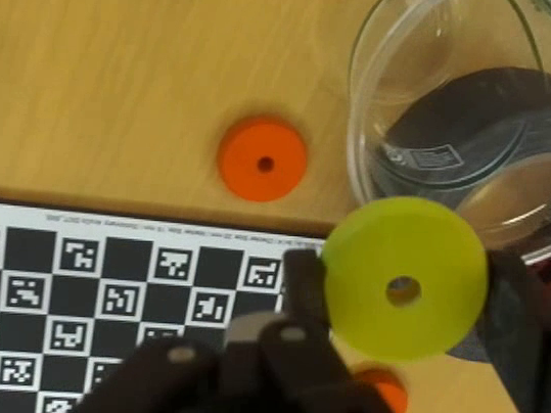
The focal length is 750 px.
How far back from the lens is the desk at (71, 30)?
a. 28.0 cm
b. 55.6 cm
a.
What is the depth value of pixel (345, 397)?
a. 5.5 cm
b. 18.8 cm
c. 10.2 cm
d. 3.0 cm
c.
What's the z-distance of pixel (342, 72) from the camera?
a. 30.9 cm
b. 14.8 cm
c. 64.3 cm
a.
depth from camera for pixel (433, 53)
a. 47.4 cm
b. 31.1 cm
c. 20.5 cm
b.
I need the actual distance from the desk at (71, 30) to pixel (368, 46), not the on-screen one.
a. 11.5 cm
b. 7.0 cm
a.
